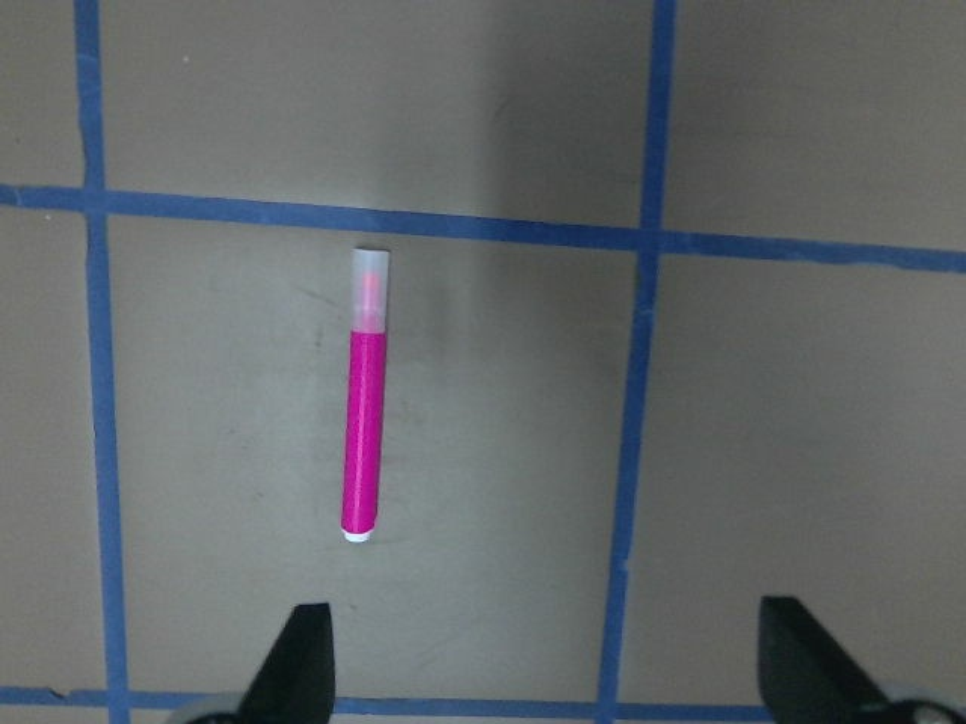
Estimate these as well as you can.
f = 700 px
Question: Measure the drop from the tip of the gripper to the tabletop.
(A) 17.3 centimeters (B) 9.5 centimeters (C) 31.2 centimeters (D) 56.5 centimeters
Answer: A

